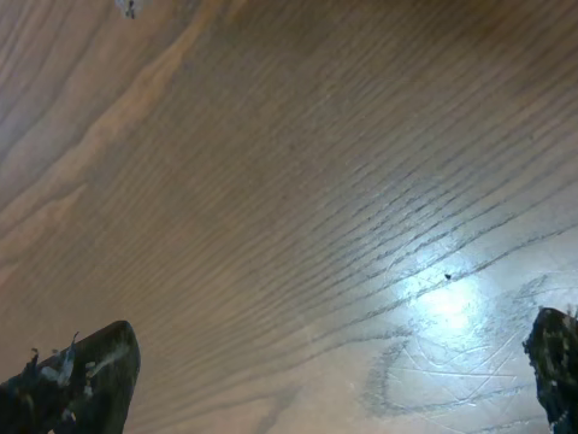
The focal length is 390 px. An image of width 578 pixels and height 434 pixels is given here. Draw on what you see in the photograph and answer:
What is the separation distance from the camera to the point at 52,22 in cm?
22.5

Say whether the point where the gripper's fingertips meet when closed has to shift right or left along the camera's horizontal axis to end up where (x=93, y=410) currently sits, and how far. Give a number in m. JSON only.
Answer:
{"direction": "left", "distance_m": 0.050}

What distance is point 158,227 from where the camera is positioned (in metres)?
0.246

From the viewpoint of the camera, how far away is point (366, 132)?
0.179m

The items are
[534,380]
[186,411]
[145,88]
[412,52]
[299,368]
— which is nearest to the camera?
[412,52]

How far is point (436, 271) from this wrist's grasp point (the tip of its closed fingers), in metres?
0.113

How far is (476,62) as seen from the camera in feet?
0.499

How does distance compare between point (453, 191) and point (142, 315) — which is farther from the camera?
point (142, 315)

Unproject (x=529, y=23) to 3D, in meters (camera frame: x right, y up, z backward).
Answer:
(0.092, 0.074, -0.141)

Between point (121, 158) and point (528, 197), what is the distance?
219 millimetres

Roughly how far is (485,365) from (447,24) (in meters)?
0.165

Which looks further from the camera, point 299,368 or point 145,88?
point 299,368

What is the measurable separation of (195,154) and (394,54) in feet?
0.381

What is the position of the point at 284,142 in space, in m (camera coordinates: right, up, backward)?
(-0.002, 0.037, -0.196)

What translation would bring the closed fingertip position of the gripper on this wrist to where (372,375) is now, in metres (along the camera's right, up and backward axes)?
(0.040, -0.057, -0.128)

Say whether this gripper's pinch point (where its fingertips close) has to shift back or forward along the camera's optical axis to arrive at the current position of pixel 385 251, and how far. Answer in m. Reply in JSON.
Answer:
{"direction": "forward", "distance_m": 0.099}

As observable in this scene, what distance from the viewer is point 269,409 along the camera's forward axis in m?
0.263

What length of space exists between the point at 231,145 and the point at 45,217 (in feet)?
0.526

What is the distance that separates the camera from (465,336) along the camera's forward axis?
0.193 meters

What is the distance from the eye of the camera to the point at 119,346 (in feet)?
0.305

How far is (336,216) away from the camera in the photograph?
19.8 cm

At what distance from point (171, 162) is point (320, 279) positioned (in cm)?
10.6

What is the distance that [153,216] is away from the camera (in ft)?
0.803

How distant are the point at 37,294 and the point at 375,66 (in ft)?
0.983

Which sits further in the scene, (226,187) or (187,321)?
(187,321)

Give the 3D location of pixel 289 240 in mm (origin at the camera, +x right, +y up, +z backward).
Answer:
(1, -13, -214)

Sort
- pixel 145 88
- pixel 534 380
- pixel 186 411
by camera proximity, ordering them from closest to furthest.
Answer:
pixel 534 380
pixel 145 88
pixel 186 411
